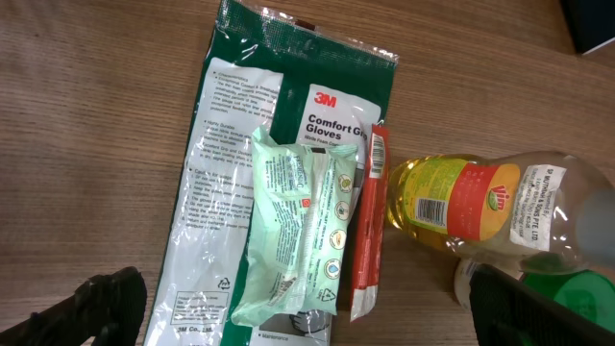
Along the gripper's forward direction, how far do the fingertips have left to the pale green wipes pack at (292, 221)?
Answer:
Around 8.8 centimeters to go.
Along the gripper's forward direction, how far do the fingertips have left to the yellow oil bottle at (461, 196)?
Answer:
Around 7.9 centimeters to go.
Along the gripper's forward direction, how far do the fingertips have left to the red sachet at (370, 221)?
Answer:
Around 12.2 centimeters to go.
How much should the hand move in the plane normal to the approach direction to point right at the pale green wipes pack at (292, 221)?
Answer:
You'd move 0.9 centimeters left and 3.8 centimeters down.
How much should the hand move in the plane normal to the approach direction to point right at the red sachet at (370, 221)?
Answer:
Move 4.6 centimeters right and 6.1 centimeters down.
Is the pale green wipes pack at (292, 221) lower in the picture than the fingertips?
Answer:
No.
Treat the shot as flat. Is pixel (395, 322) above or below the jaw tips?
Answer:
Pixel (395, 322) appears below the jaw tips in the shot.
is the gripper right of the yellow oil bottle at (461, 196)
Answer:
No.
